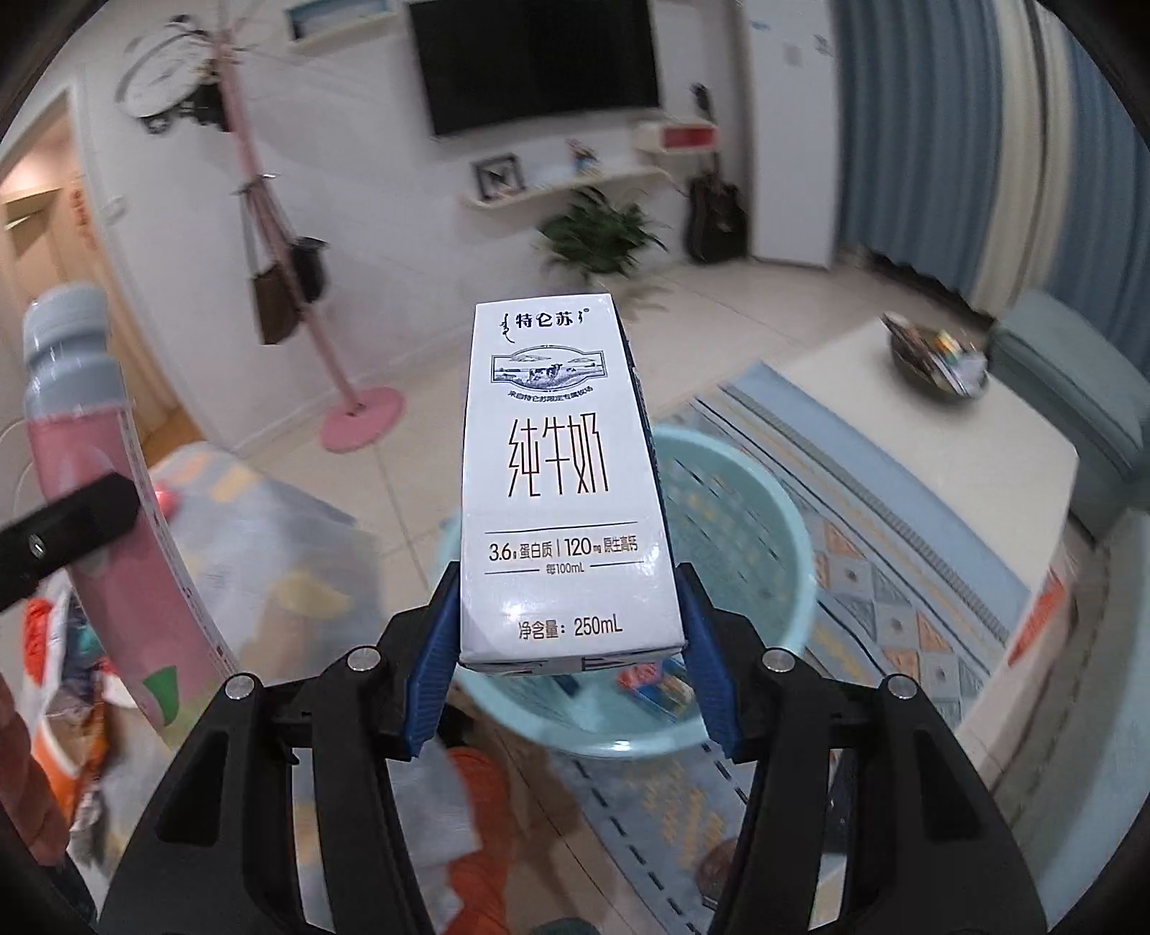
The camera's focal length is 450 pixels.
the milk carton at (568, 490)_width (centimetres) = 5.4
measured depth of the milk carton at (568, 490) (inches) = 4.7
